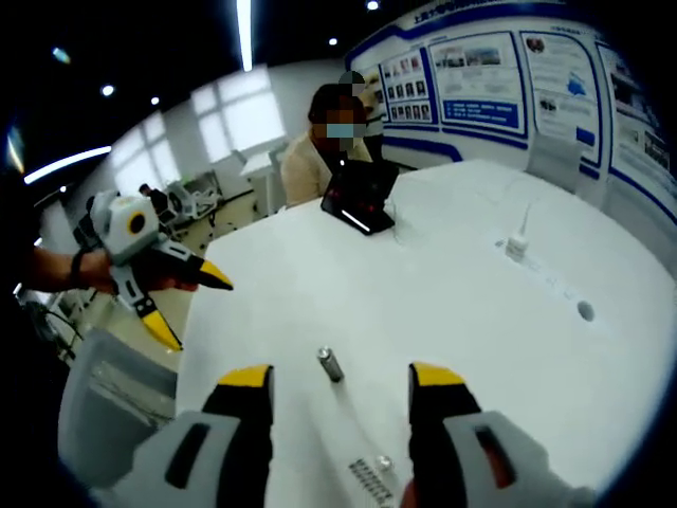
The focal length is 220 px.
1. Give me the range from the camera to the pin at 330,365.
8 inches
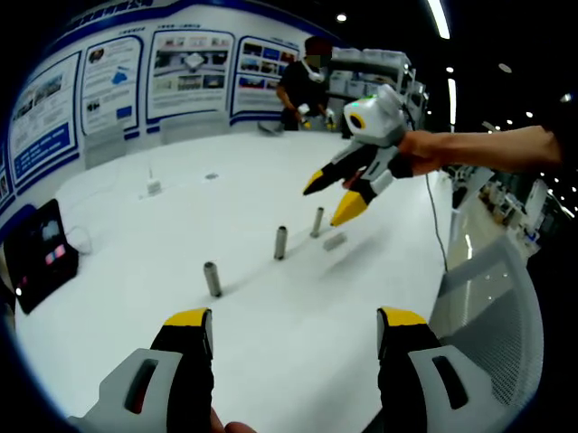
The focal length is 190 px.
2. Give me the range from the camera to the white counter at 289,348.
7 inches
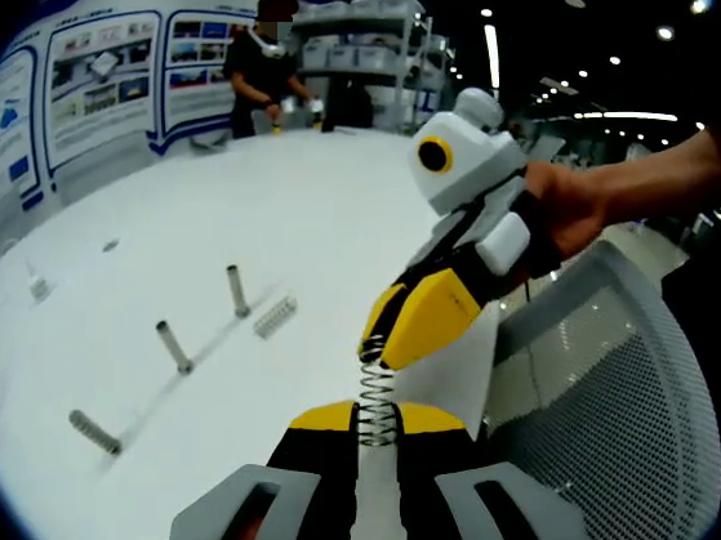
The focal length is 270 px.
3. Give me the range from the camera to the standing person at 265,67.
43 inches
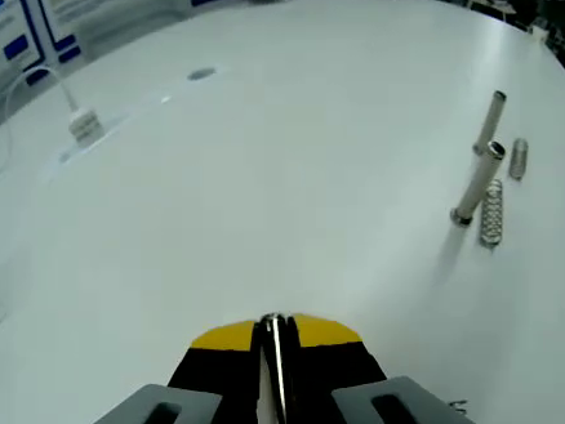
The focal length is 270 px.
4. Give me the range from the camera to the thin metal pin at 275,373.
4 inches
